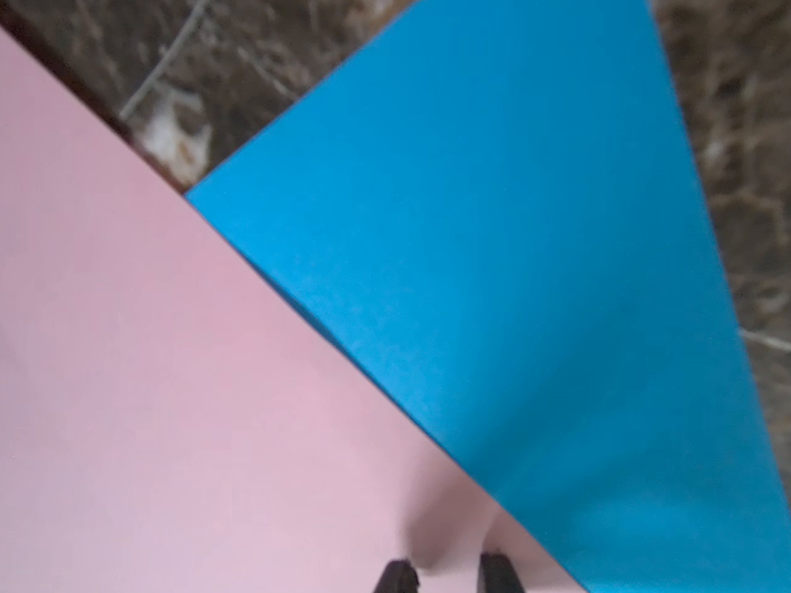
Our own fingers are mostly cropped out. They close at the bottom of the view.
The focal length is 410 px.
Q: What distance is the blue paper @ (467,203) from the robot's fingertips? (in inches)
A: 3 in
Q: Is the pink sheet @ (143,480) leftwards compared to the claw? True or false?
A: true
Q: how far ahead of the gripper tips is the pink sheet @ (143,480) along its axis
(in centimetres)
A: 1 cm
